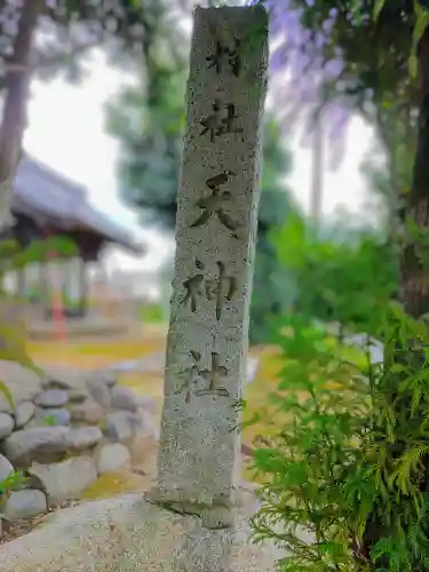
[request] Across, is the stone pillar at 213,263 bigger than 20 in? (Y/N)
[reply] N
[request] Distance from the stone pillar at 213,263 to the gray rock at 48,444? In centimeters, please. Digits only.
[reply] 90.6
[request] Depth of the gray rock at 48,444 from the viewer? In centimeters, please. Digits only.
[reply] 312.6
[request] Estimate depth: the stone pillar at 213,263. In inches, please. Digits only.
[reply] 107.5
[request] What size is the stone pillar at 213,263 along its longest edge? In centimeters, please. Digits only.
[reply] 147.3
